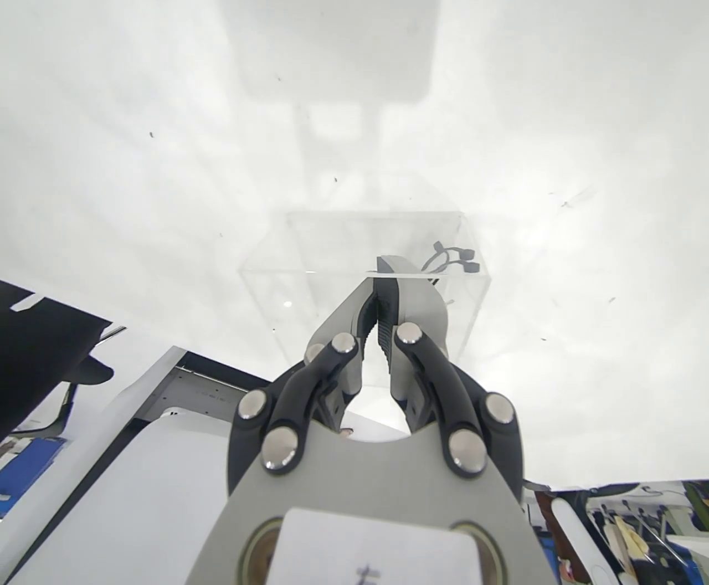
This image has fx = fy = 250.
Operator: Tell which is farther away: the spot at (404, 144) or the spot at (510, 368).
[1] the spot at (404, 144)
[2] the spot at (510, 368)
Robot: 2
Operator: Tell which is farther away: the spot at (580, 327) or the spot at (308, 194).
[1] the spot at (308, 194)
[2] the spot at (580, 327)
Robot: 2
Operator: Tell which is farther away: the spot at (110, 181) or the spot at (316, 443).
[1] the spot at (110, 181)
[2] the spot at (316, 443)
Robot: 1
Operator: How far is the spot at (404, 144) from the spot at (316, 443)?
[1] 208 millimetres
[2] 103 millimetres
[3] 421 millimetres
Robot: 2
